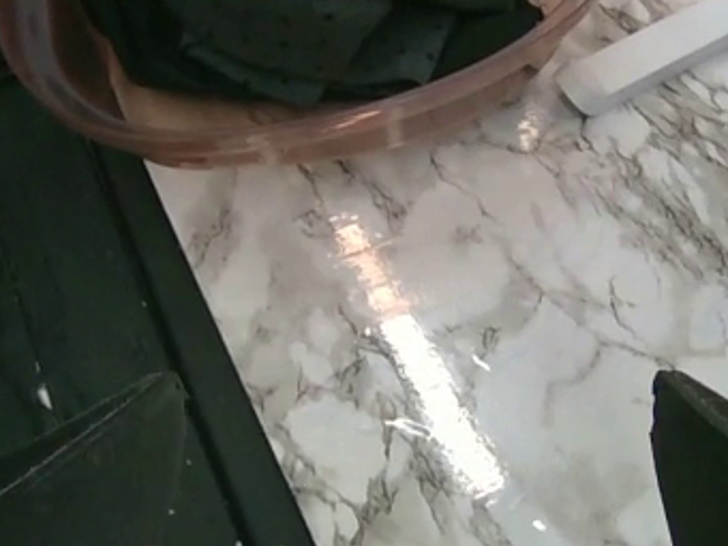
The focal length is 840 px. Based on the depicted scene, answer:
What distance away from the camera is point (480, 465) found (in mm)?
405

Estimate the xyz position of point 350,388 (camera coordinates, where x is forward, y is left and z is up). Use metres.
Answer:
(0.427, 0.006, -0.058)

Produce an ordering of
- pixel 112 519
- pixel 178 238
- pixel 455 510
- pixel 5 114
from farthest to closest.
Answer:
pixel 5 114, pixel 178 238, pixel 455 510, pixel 112 519

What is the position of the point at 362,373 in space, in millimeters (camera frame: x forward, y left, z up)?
(430, 0, -51)

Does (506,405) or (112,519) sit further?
(506,405)

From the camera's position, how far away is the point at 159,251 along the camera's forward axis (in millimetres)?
472

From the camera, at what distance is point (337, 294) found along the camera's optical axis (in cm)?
45.1

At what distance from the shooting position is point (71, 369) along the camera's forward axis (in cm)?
44.0

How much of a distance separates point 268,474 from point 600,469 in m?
0.162

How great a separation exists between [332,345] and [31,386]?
151 mm

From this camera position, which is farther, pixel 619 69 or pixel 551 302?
pixel 619 69

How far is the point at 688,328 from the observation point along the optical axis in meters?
0.430

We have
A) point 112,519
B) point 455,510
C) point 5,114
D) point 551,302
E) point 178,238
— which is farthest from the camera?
point 5,114

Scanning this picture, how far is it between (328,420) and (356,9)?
0.666 feet

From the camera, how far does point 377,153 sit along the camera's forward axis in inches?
19.29

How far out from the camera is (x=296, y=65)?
45.1cm

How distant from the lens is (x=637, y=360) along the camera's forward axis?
0.424 metres

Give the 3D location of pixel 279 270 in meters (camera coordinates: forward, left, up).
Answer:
(0.460, 0.045, 0.001)

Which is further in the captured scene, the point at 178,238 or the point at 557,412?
the point at 178,238

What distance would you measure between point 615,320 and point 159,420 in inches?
13.36

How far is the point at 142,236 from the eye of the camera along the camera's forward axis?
1.563 ft

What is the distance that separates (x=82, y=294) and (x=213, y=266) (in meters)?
0.069
